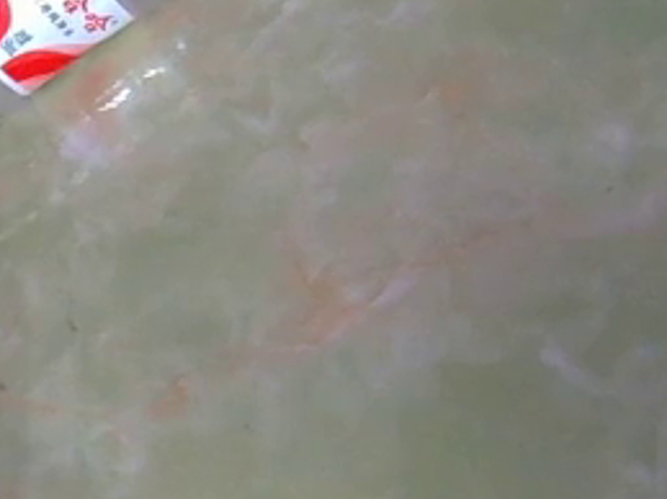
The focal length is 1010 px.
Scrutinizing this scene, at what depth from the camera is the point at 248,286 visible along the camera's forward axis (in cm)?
29.3

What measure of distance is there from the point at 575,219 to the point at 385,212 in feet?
0.175

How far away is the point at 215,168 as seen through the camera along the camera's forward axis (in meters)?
0.318

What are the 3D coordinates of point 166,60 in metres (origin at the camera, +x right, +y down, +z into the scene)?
(-0.058, -0.065, 0.349)

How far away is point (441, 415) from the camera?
0.829ft

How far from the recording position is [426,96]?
0.982 feet

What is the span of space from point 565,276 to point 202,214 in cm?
11.5

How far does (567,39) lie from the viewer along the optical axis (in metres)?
0.290

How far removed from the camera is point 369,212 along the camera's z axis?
0.289m

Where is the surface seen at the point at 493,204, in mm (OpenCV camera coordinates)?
(43, -12, 275)

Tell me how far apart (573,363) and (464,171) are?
6.5cm

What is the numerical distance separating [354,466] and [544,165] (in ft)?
0.311

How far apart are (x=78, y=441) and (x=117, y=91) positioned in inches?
5.00

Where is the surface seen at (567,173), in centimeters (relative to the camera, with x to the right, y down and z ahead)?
(6.1, -1.9, 27.1)

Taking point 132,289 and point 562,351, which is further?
point 132,289

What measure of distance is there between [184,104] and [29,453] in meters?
0.125

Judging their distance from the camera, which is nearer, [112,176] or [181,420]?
[181,420]

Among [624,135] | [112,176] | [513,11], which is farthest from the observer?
[112,176]

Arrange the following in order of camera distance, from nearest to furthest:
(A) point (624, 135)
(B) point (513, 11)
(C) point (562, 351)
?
1. (C) point (562, 351)
2. (A) point (624, 135)
3. (B) point (513, 11)

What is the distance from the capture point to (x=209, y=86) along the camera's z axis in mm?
335

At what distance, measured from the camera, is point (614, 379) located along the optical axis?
241 mm

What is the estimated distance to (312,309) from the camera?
0.923ft
